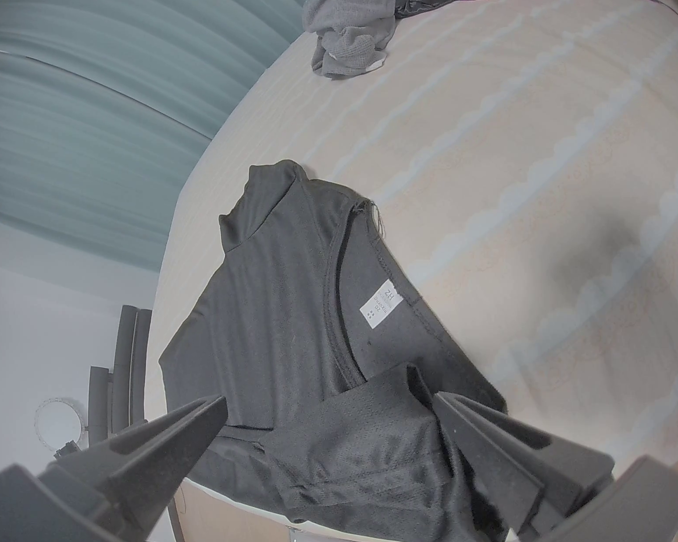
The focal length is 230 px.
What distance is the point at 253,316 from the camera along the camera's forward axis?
25.1cm

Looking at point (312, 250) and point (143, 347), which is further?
point (143, 347)

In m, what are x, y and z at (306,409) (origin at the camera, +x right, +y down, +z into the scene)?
(-0.026, 0.114, 0.168)

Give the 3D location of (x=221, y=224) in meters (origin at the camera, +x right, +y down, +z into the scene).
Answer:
(-0.201, -0.083, 0.361)

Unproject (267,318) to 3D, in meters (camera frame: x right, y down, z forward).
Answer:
(-0.076, 0.050, 0.233)

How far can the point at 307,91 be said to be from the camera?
0.378 metres

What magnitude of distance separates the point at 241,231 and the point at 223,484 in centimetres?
37.8

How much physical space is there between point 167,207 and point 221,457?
2.036 metres

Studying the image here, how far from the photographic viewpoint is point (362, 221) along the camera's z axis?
192 millimetres

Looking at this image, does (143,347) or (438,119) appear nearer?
(438,119)

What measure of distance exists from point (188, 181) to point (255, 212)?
3.853 ft

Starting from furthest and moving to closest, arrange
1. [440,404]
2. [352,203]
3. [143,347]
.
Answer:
[143,347]
[352,203]
[440,404]

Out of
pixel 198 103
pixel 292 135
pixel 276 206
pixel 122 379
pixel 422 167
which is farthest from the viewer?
pixel 122 379

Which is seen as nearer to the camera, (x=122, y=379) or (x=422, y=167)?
(x=422, y=167)

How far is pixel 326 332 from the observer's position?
17.7cm

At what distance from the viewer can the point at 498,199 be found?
0.427ft

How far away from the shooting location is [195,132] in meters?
1.192

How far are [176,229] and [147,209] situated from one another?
1170 millimetres

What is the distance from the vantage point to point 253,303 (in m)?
0.258

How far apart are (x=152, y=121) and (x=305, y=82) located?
1372mm

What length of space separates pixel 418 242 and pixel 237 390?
254 millimetres

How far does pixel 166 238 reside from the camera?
1840 millimetres

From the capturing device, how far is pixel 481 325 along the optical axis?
0.385 feet
